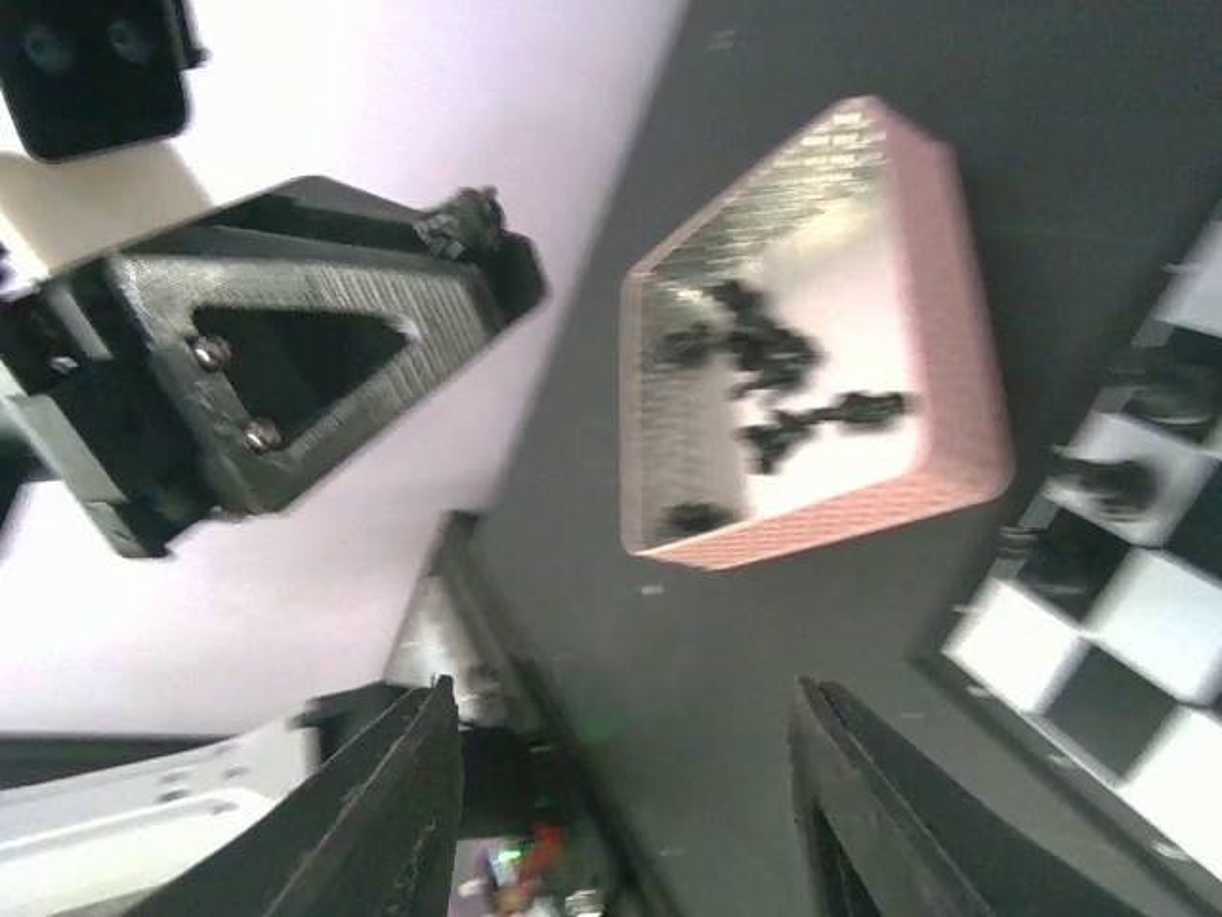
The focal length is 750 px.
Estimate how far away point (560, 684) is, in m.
0.503
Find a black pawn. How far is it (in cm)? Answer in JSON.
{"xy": [1121, 488], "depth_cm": 22.0}
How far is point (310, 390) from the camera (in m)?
0.175
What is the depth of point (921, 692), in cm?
28.4
